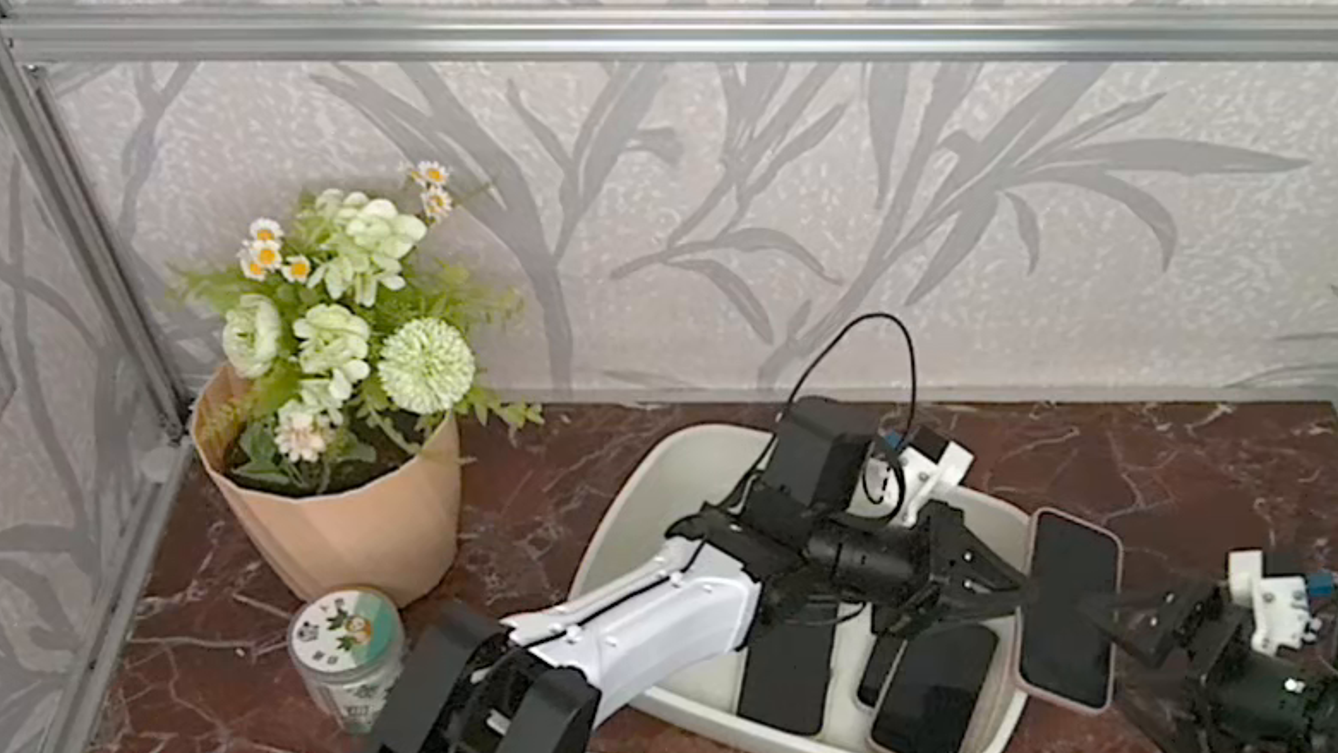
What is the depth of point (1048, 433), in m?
1.209
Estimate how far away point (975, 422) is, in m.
1.215
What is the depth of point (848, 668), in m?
1.035
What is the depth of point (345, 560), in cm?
98.1
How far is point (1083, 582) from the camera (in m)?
0.923
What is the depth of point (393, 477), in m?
0.934
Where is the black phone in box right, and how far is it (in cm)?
(928, 705), 116.3 cm
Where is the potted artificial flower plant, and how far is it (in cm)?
(330, 433), 94.9 cm
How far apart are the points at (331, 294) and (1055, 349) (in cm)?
70.2
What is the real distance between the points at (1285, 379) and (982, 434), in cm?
33.0
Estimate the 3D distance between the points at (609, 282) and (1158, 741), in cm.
62.9
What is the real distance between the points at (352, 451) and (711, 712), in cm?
33.9
